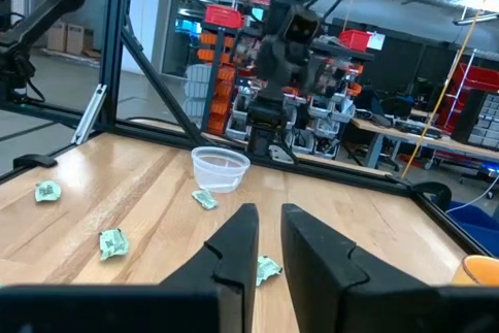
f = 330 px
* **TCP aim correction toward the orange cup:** right by 0.221 m / down by 0.148 m
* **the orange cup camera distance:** 0.305 m
